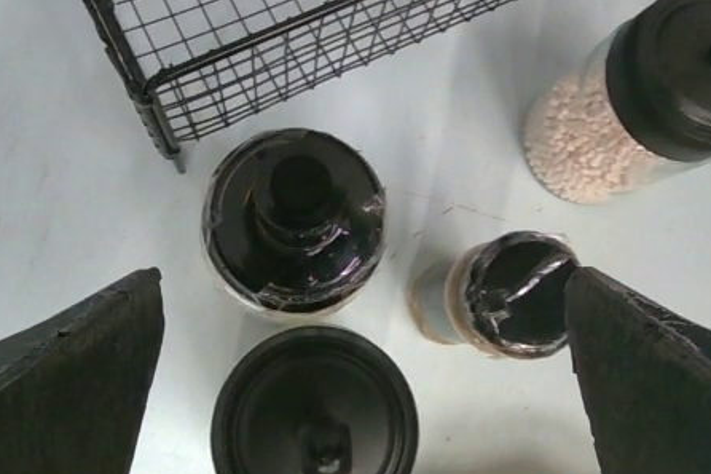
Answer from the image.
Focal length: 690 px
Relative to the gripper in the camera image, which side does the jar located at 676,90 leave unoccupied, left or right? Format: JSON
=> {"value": "left"}
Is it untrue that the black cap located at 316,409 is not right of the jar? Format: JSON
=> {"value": "no"}
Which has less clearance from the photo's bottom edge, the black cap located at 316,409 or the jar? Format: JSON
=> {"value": "the black cap"}
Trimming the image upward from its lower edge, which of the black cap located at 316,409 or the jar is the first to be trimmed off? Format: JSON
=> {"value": "the black cap"}
